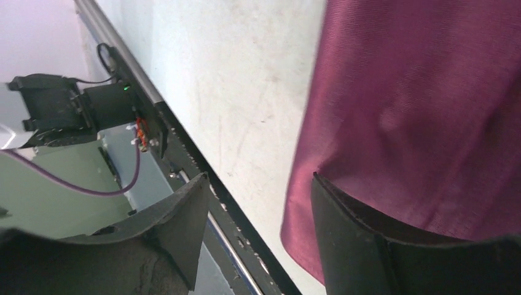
[request] How much do the fingers need to go left or right to get in line with the cloth seen at 409,138?
[reply] 2.7 inches to the right.
